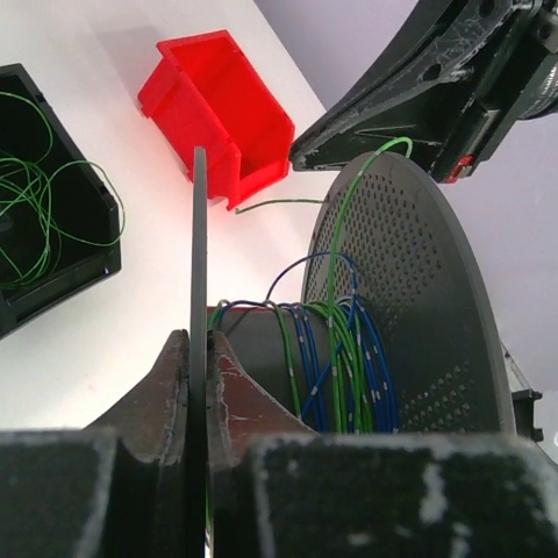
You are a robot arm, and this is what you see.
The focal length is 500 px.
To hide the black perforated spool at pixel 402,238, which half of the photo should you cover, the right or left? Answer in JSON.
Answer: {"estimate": "right"}
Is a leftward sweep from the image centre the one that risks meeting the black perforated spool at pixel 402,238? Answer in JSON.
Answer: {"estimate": "no"}
